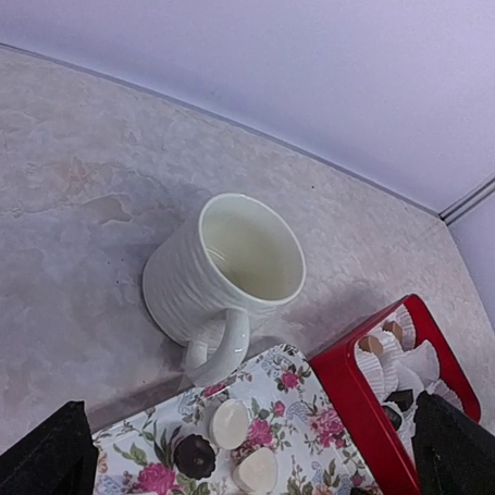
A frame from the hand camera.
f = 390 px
**Question:** When handing tools across in bottom-to-top image order, which of the dark sweet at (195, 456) or the white mug passes over first?
[A] the dark sweet
[B] the white mug
**Answer:** A

**Question:** Tearing strips off a print of this image starting at its top, which of the white mug or the dark sweet is torn away first?
[A] the dark sweet
[B] the white mug
**Answer:** B

